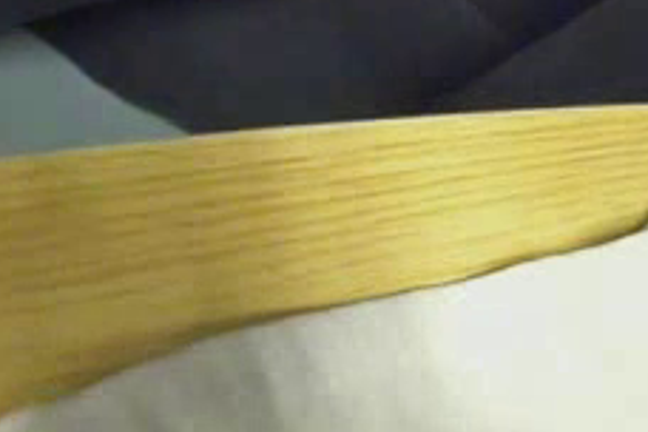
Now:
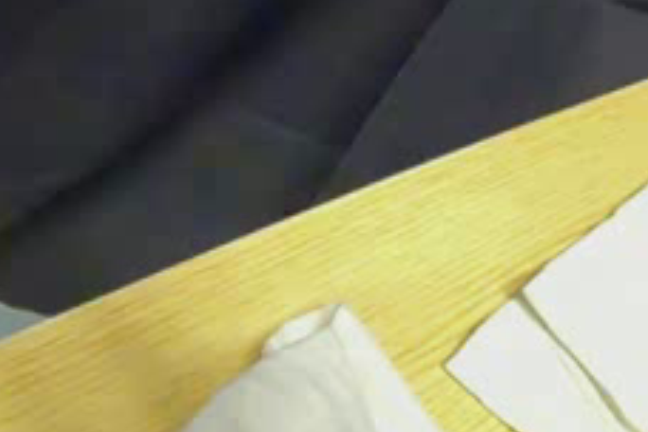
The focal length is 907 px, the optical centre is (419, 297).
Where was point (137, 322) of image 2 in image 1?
[395, 169]
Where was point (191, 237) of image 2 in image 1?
[315, 78]
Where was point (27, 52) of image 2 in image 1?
out of view
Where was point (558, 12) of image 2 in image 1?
out of view
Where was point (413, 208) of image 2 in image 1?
out of view
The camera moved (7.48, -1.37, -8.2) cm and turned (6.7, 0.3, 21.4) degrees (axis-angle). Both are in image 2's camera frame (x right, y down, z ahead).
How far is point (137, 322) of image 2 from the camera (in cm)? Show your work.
In image 1: (395, 169)
Lens distortion: too large to triangulate
Estimated depth ≈ 27.3 cm
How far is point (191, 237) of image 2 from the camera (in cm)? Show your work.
In image 1: (315, 78)
Lens distortion: too large to triangulate
Estimated depth ≈ 91.7 cm
